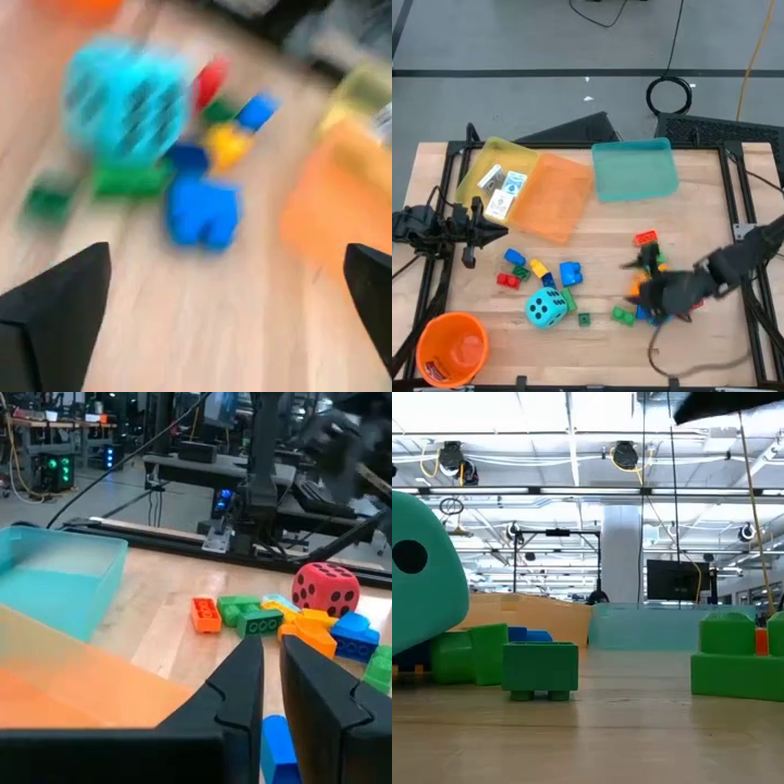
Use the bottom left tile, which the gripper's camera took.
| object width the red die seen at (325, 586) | 4 inches |
